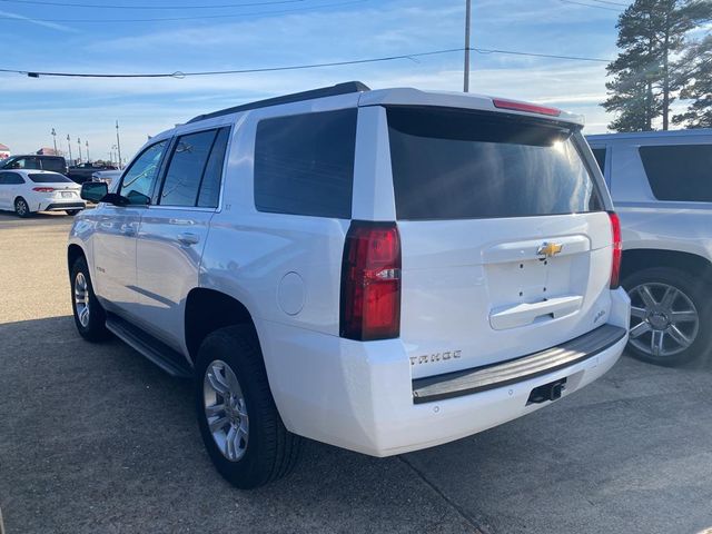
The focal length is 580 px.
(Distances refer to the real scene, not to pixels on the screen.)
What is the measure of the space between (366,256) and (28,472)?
238cm

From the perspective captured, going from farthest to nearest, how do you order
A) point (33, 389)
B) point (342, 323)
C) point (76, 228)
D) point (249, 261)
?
point (76, 228), point (33, 389), point (249, 261), point (342, 323)

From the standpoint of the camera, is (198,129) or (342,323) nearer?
(342,323)

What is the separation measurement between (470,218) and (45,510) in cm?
249

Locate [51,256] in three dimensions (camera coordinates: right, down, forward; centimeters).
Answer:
(-584, -20, 1105)

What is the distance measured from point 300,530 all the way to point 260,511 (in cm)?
26

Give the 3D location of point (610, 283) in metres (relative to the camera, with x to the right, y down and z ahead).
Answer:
(1.50, 0.10, 3.41)

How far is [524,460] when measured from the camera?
3.33m

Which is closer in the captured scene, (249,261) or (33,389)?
(249,261)

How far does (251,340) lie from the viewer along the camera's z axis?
2857 mm

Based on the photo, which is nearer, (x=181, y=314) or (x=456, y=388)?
(x=456, y=388)

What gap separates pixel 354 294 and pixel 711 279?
12.1ft

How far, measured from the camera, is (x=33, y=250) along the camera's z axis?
11.8 m

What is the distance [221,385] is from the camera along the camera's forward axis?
311 cm

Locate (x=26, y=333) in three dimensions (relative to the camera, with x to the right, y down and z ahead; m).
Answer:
(-3.31, 0.66, 5.78)

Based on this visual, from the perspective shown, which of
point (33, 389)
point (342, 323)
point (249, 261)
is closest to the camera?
point (342, 323)

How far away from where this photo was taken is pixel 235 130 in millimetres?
3234

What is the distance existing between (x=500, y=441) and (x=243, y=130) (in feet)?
7.90

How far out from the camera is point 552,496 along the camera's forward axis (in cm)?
295

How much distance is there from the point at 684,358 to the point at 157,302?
419cm

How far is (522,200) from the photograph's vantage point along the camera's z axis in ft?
9.18

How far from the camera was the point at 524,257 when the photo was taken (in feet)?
8.75

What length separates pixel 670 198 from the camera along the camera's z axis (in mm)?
4805
